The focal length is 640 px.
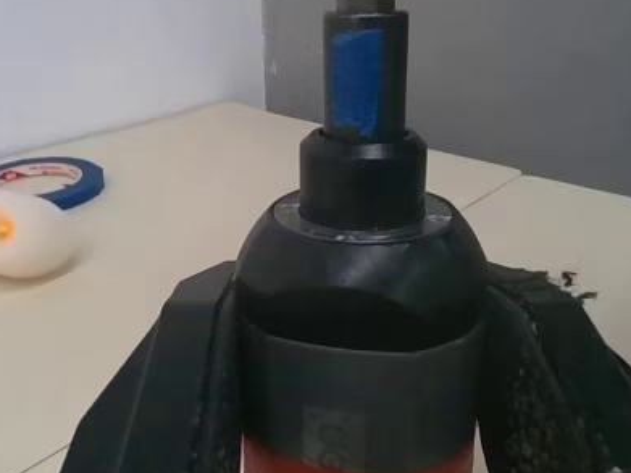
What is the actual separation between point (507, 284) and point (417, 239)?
1.4 centimetres

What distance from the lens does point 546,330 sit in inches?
2.84

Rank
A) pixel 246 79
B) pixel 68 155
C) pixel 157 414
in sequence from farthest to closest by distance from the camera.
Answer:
pixel 246 79
pixel 68 155
pixel 157 414

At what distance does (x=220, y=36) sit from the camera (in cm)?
78.1

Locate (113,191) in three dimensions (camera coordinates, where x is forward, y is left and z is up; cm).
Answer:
(52.1, 16.7, 3.7)

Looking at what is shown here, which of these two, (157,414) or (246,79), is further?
(246,79)

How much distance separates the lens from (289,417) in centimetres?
8.0

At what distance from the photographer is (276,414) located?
0.08m

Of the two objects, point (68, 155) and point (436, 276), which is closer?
point (436, 276)

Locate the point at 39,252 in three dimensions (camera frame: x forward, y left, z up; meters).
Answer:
(0.362, 0.159, -0.009)

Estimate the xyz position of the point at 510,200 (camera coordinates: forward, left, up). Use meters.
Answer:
(0.511, -0.155, 0.028)

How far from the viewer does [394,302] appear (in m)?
0.07

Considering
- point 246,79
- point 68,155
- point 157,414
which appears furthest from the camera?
point 246,79

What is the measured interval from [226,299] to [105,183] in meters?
0.49

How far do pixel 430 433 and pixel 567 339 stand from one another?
21mm

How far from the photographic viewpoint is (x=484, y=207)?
497 mm

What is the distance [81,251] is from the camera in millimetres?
412

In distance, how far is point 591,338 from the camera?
7.1 centimetres

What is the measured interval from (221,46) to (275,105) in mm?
112

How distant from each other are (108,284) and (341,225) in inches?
12.59

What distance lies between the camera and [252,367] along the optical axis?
0.08 m

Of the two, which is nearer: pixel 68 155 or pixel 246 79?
pixel 68 155
